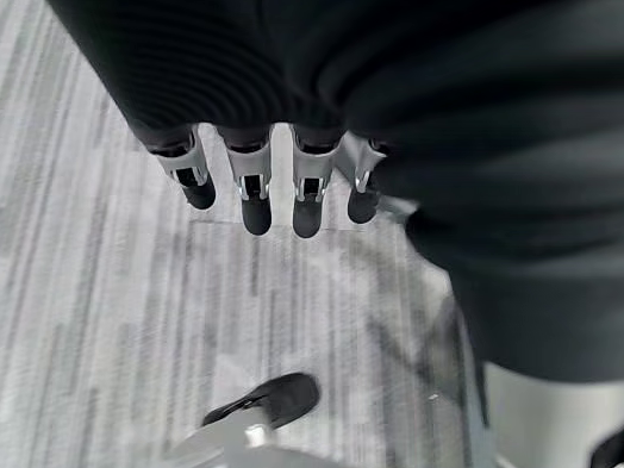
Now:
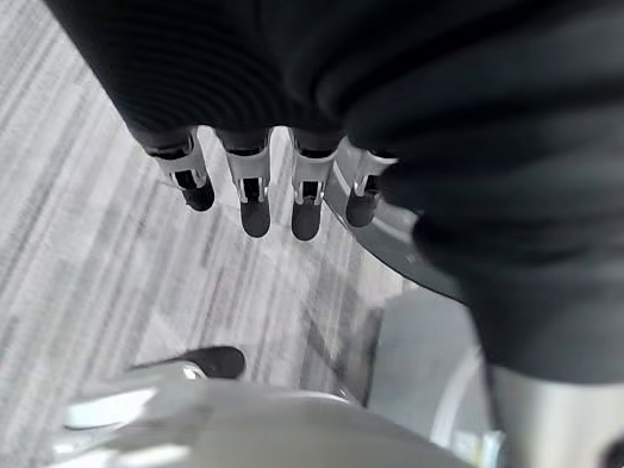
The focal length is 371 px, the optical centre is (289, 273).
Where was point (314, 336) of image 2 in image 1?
[387, 341]
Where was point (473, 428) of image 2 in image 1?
hidden
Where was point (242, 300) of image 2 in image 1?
[301, 322]
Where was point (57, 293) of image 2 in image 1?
[125, 356]
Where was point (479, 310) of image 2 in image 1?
on the gripper
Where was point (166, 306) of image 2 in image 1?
[227, 344]
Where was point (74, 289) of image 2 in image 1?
[139, 349]
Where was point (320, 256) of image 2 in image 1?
[373, 252]
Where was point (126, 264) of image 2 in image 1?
[181, 312]
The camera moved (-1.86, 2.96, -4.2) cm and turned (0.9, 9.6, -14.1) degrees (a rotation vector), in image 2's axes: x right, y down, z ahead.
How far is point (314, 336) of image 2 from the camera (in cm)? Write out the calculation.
In image 1: (387, 341)
Lens distortion: small
Corrected for the turn = (387, 341) rotated by (-0.9, -9.6, 14.1) degrees = (304, 359)
Shift in y = 359 − 336 = 23 px
Pixels from centre = 359 − 273 = 86 px
Depth = (focal length × move down − pixels from centre × move ahead) / shift = (371 × 2.96 − 86 × (-4.2)) / 23 = (1098.16 − (-361.2)) / 23 = 1459.36 / 23 = 63.5 cm
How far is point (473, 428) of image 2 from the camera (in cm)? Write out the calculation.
In image 1: hidden, so can't triangulate
Depth ≈ 44.9 cm
